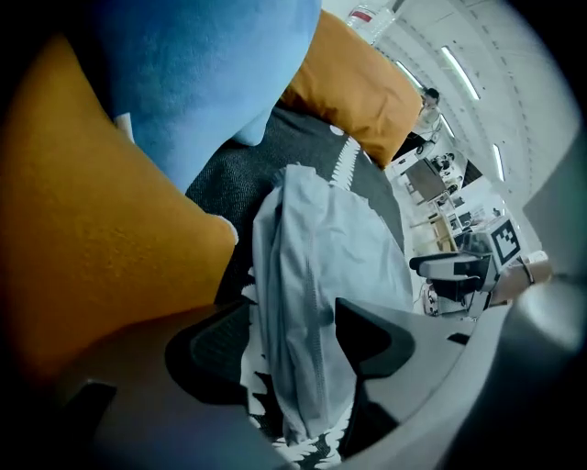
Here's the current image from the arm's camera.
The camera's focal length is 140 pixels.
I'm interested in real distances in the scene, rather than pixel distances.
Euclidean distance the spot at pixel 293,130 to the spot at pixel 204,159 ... 25 centimeters
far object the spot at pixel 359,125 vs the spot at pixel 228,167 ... The spot at pixel 359,125
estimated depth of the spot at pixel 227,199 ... 13 centimeters
